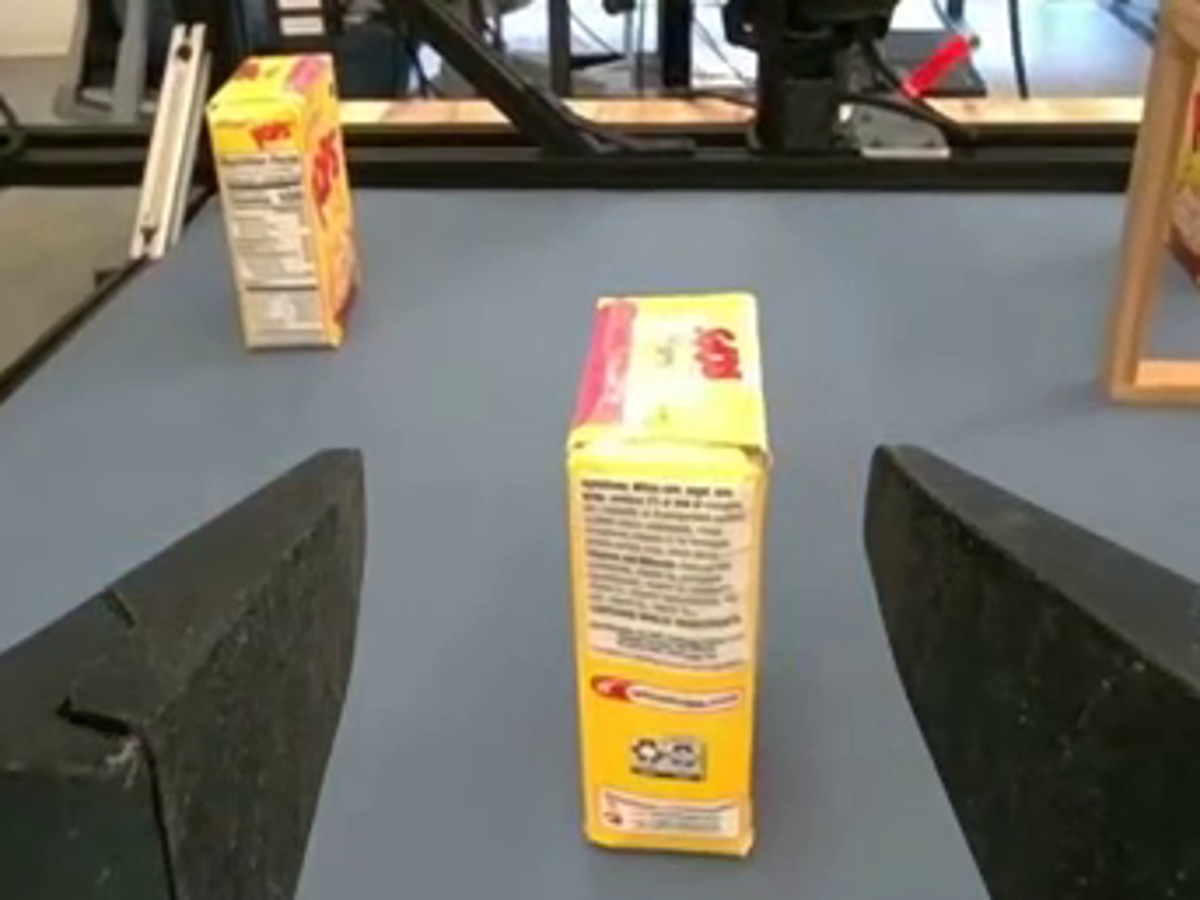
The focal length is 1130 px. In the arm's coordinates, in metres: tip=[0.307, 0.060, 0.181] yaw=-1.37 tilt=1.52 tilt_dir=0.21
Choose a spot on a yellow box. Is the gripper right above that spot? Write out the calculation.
Yellow box: at (669, 411)
Where the gripper would land: below the image
Gap right in the image ≈ 0.014 m
Gap up in the image ≈ 0.123 m
Image right, in the arm's axes = (cos(yaw), sin(yaw)) = (cos(-1.37), sin(-1.37)) = (0.199, -0.980)
Image up, in the arm's axes = (-sin(yaw), cos(yaw)) = (0.980, 0.199)
Move = gap right × image right + gap up × image up = 0.014 × (0.199, -0.980) + 0.123 × (0.980, 0.199) = (0.123, 0.011) m
New position = tip + move = (0.307, 0.060) + (0.123, 0.011) = (0.430, 0.071) m
Length of the move = √(0.123² + 0.011²) = 0.123 m
Lined up (within 0.02 m)? 0.123 ≥ 0.02, so no
